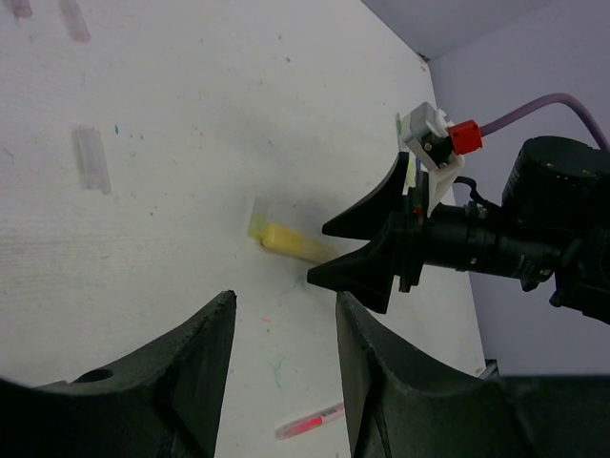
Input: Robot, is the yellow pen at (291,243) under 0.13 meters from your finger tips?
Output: No.
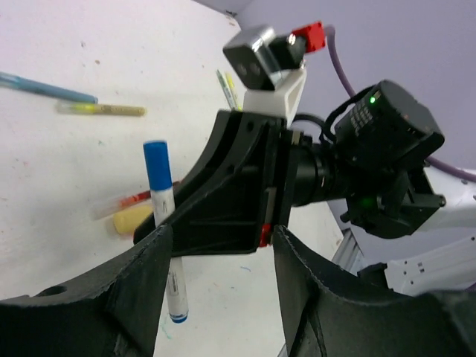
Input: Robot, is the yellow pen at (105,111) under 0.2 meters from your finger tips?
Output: No.
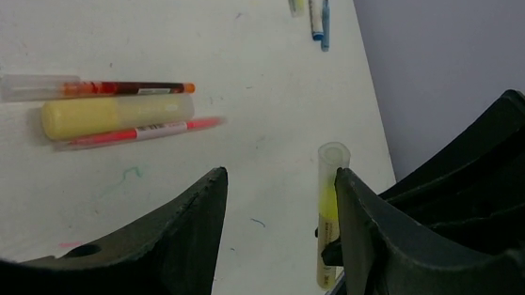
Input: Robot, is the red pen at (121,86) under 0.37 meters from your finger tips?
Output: Yes.
